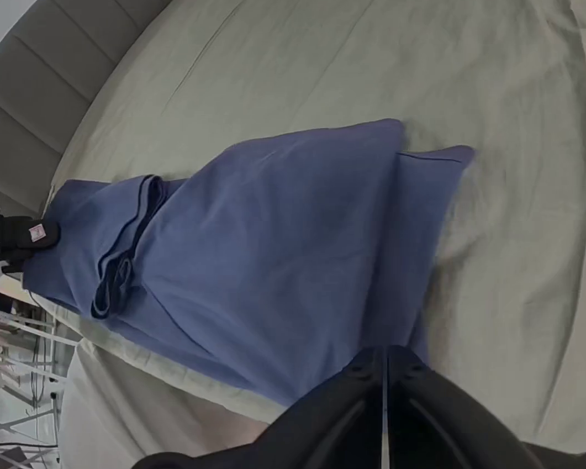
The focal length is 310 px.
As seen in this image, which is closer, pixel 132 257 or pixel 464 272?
pixel 464 272

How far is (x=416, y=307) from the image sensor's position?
15.1 cm

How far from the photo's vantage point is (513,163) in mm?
152

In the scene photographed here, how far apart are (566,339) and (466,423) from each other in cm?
10.8

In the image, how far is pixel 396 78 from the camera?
0.721 ft

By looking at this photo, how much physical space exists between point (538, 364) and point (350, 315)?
0.330ft

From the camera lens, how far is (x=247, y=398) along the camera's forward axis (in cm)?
19.5

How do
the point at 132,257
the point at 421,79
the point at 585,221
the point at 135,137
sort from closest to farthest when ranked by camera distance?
the point at 585,221, the point at 421,79, the point at 132,257, the point at 135,137

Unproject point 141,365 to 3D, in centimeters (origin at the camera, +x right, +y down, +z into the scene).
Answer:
(-14.4, 11.6, 25.7)

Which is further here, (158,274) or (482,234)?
(158,274)

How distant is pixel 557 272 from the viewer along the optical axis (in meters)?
0.121

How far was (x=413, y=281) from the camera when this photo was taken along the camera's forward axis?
0.154 m

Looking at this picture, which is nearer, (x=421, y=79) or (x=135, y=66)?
(x=421, y=79)

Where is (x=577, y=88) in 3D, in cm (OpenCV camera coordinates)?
(19.2, -10.6, 13.9)

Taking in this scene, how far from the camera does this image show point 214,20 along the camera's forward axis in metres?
0.474

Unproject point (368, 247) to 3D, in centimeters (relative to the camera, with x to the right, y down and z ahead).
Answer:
(4.0, 0.7, 16.2)

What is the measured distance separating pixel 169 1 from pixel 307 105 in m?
1.082

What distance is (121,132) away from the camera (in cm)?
46.3

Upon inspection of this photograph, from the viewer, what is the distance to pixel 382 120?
0.682ft

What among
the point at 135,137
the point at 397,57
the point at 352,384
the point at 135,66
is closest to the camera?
the point at 352,384

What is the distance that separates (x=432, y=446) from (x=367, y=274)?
0.102 meters

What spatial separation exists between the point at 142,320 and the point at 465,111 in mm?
300

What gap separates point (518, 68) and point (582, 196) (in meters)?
0.115
